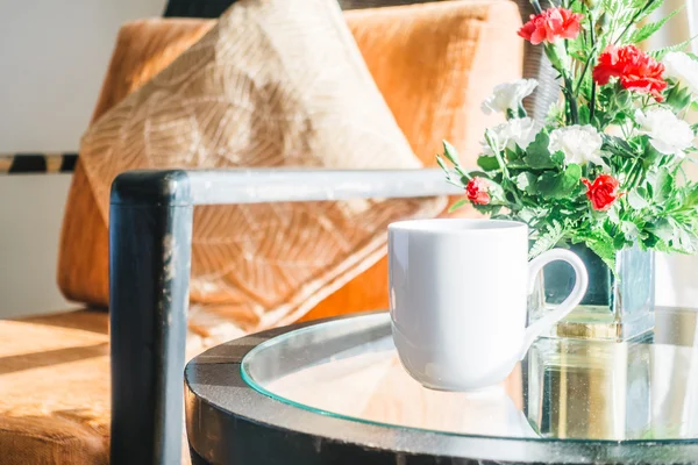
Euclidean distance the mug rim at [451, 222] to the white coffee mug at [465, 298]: 8.6cm.
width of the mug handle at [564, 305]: 3.5cm.
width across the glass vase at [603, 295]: 9.5cm.
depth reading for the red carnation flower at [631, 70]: 87.5cm.
